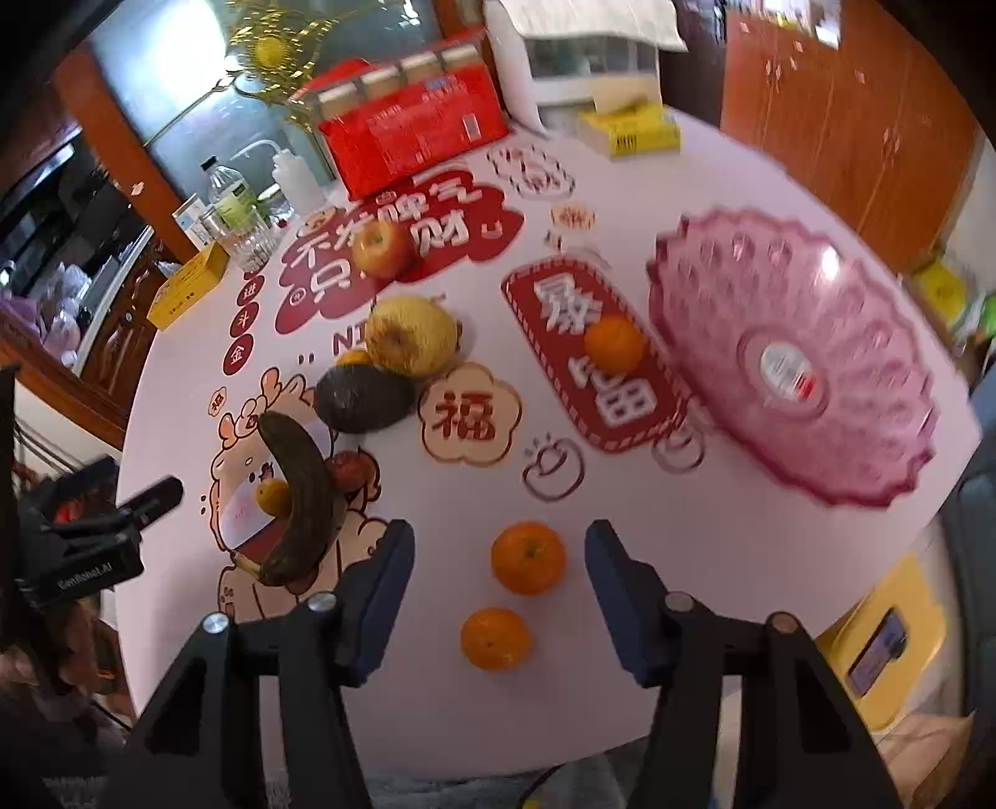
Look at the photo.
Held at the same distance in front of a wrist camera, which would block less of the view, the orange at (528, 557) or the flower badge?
The orange.
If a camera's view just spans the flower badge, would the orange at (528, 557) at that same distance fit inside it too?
Yes.
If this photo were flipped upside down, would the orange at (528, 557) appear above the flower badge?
Yes.
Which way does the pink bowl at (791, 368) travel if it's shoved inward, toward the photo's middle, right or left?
Left.
